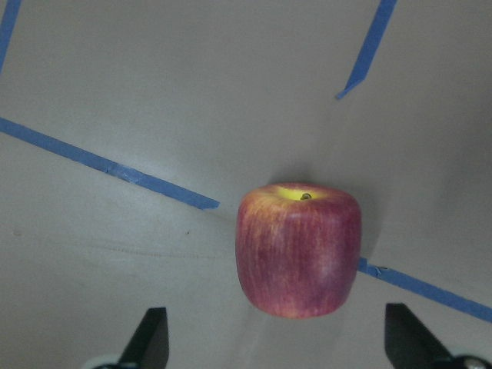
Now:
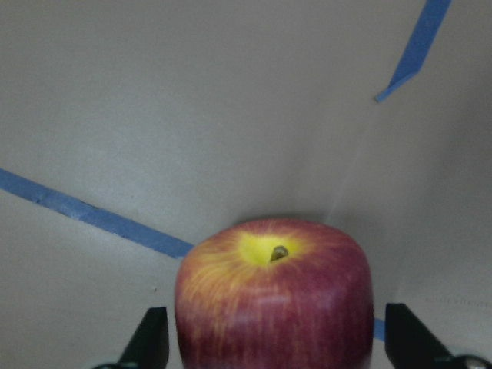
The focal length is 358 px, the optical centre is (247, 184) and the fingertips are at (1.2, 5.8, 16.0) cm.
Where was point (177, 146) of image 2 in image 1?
[203, 131]
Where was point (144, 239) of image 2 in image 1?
[181, 196]
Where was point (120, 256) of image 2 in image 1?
[164, 208]
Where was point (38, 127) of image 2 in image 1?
[107, 119]
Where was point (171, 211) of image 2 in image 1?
[200, 176]
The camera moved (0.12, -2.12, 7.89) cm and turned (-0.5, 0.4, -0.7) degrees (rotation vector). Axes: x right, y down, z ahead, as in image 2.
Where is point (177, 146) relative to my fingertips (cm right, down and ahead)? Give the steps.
Same point in image 1: (203, 131)
Lens distortion: small
Without the rotation = (203, 131) rotated by (0.5, -0.4, 0.7) degrees = (201, 127)
Parallax in x = 201 - 177 = 24 px
Pixels from centre = 201 - 247 = -46 px
Depth = (focal length × move right - pixels from centre × move ahead) / parallax = (358 × 0.12 - (-46) × 7.89) / 24 = (42.96 - (-362.94)) / 24 = 405.9 / 24 = 16.9 cm
Right of the camera = (x - centre x) × depth / focal length = (177 - 247) × 16.9 / 358 = -3.3 cm
Down from the camera = (y - centre y) × depth / focal length = (146 - 184) × 16.9 / 358 = -1.8 cm
From the fingertips = (right, down, depth) - fingertips = (-3.3, -1.8, 16.9) - (1.2, 5.8, 16.0) = (-4.5, -7.6, 0.9) cm
Between the fingers? no
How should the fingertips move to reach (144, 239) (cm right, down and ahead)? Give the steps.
Same point in image 1: (181, 196)
Lens distortion: small
Without the rotation = (181, 196) rotated by (0.5, -0.4, 0.7) degrees = (178, 192)
Parallax in y = 192 - 239 = -47 px
Pixels from centre = 192 - 184 = 8 px
Depth = (focal length × move down - pixels from centre × move ahead) / parallax = (358 × (-2.12) - 8 × 7.89) / (-47) = (-758.96 - 63.12) / (-47) = -822.08 / (-47) = 17.5 cm
Right of the camera = (x - centre x) × depth / focal length = (144 - 247) × 17.5 / 358 = -5.0 cm
Down from the camera = (y - centre y) × depth / focal length = (239 - 184) × 17.5 / 358 = 2.7 cm
From the fingertips = (right, down, depth) - fingertips = (-5.0, 2.7, 17.5) - (1.2, 5.8, 16.0) = (-6.2, -3.1, 1.5) cm
Between the fingers? no
